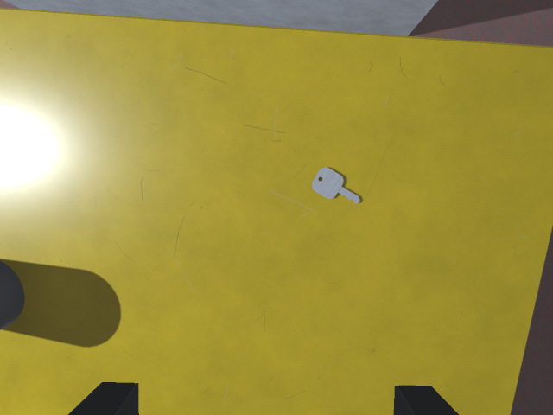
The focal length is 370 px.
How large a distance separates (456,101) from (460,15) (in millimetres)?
896

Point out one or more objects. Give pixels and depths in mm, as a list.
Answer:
- key (332,185): 331 mm

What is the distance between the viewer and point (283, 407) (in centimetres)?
37.4

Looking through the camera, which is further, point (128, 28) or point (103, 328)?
point (103, 328)

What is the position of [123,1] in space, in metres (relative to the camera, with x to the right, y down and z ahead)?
(-0.395, -0.533, 0.965)

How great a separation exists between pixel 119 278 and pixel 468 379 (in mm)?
348

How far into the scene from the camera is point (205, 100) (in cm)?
33.3

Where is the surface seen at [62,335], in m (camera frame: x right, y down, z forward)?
(-0.221, 0.133, 0.386)

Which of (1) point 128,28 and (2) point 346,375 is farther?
(2) point 346,375

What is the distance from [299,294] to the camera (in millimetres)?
354

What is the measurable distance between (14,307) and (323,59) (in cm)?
38.0

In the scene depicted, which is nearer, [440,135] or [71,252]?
[440,135]

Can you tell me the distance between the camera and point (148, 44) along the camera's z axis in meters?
0.330

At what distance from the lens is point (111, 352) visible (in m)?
0.384

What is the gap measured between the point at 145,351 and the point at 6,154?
0.236m

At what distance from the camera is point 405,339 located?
1.150 feet

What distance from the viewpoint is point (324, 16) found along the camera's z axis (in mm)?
938

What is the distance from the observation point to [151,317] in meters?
0.373
